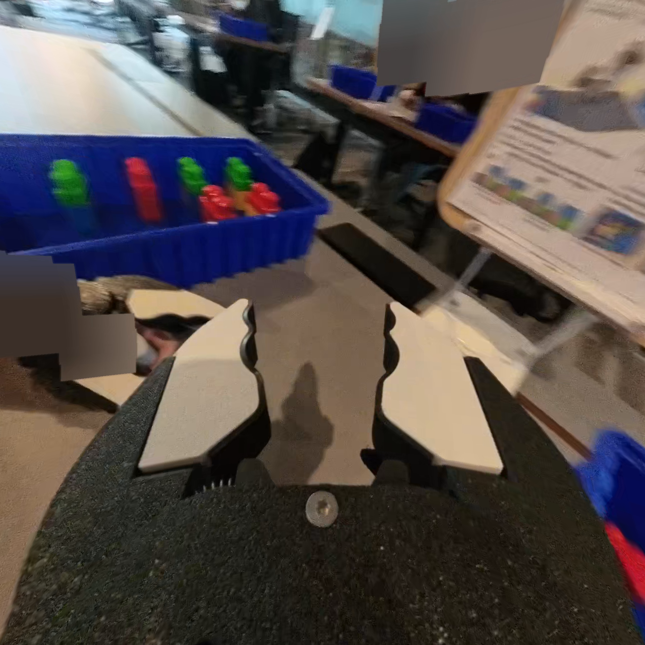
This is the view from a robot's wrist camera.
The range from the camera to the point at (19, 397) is 26 cm.
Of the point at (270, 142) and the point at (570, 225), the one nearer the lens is the point at (570, 225).
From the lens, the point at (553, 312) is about 125 cm away.
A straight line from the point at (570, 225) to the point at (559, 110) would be 12 cm long.
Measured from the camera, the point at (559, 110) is 29 cm away.
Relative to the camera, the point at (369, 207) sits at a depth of 217 cm.
